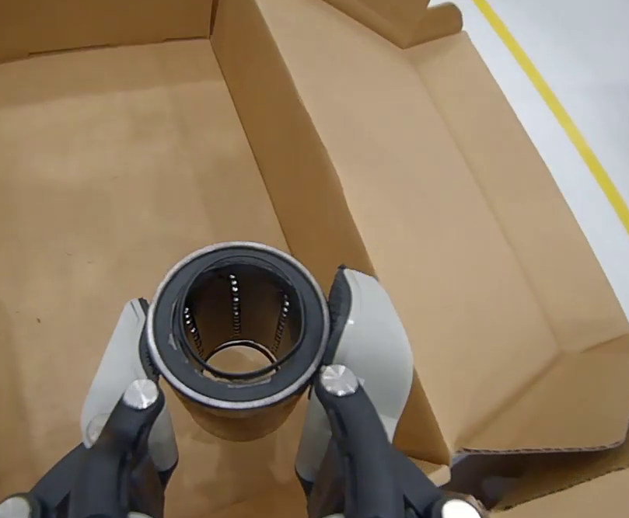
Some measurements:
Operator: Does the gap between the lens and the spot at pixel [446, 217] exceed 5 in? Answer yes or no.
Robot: Yes.
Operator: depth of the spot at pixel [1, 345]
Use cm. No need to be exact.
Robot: 17 cm.
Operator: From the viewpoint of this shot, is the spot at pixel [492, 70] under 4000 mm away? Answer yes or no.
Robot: Yes.
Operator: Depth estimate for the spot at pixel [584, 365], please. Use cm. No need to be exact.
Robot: 26 cm.
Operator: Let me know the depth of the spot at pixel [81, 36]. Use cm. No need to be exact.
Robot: 24 cm.
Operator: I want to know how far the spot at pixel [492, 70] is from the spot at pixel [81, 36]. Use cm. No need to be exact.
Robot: 168 cm.
